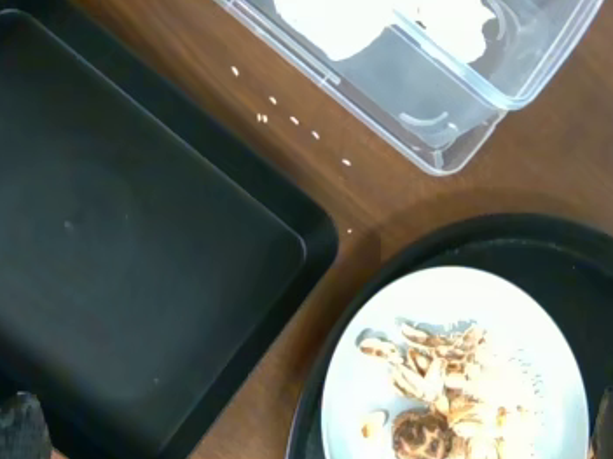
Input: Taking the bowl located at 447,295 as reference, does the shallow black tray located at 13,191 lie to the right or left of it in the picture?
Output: Left.
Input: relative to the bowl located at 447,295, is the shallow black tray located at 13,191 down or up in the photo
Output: Up.
